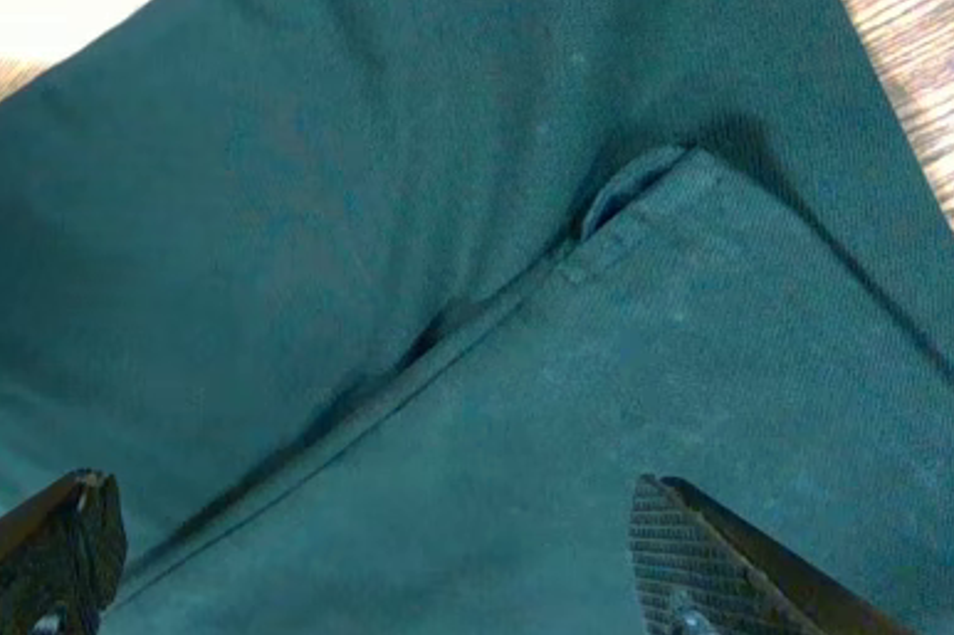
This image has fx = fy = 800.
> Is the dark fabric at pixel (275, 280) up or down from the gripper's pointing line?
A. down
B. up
A.
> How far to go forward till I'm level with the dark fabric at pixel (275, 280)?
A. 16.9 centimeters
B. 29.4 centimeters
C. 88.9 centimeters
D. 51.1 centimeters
A.
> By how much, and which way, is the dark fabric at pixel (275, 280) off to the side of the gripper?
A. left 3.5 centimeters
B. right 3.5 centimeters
A.
